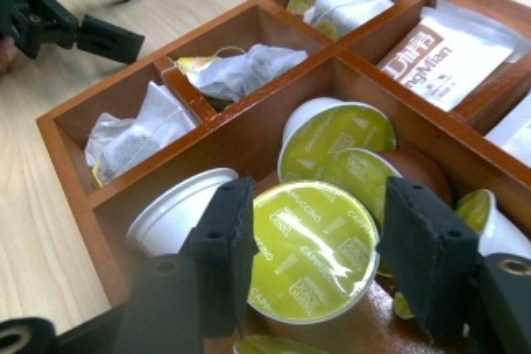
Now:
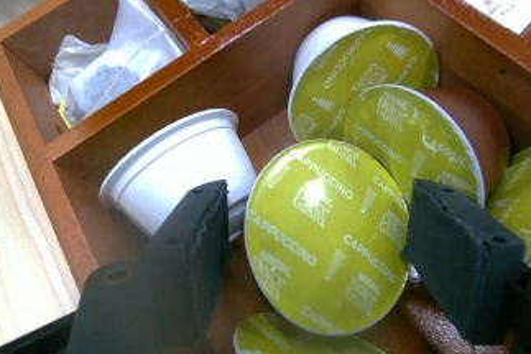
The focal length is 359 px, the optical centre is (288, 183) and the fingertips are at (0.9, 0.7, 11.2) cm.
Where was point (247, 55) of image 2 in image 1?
[246, 127]
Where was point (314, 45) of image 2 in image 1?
[298, 119]
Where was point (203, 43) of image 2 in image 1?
[212, 119]
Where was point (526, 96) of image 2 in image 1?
[455, 155]
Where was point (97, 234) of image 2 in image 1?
[125, 266]
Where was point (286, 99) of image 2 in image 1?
[276, 160]
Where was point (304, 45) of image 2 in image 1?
[290, 120]
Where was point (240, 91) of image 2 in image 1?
[240, 155]
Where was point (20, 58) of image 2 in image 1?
[65, 131]
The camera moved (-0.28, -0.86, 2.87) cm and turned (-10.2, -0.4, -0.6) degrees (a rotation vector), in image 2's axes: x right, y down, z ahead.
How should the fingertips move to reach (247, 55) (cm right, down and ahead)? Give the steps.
Same point in image 1: (246, 127)
Lens distortion: small
Without the rotation = (246, 127) rotated by (10.2, 0.4, 0.6) degrees = (248, 59)
Parallax in y = 59 − 55 = 4 px, too small to triangulate
Depth by eye ≈ 12.2 cm
Right of the camera = (x − centre x) × depth / focal length = (247 − 288) × 12.2 / 359 = -1.4 cm
Down from the camera = (y − centre y) × depth / focal length = (55 − 183) × 12.2 / 359 = -4.3 cm
From the fingertips = (right, down, depth) − fingertips = (-1.4, -4.3, 12.2) − (0.9, 0.7, 11.2) = (-2.3, -5.0, 1.0) cm
Would closing now pinch that exact spot? no
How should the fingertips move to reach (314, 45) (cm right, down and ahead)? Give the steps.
Same point in image 1: (298, 119)
Lens distortion: small
Without the rotation = (298, 119) rotated by (10.2, 0.4, 0.6) degrees = (302, 50)
Parallax in x = 302 − 314 = -12 px
Pixels from centre = 302 − 288 = 14 px
Depth = (focal length × move right − pixels from centre × move ahead) / parallax = (359 × (-0.28) − 14 × 2.87) / (-12) = (-100.52 − 40.18) / (-12) = -140.7 / (-12) = 11.7 cm
Right of the camera = (x − centre x) × depth / focal length = (314 − 288) × 11.7 / 359 = 0.8 cm
Down from the camera = (y − centre y) × depth / focal length = (45 − 183) × 11.7 / 359 = -4.5 cm
From the fingertips = (right, down, depth) − fingertips = (0.8, -4.5, 11.7) − (0.9, 0.7, 11.2) = (-0.1, -5.2, 0.5) cm
Would closing now pinch that exact spot? no
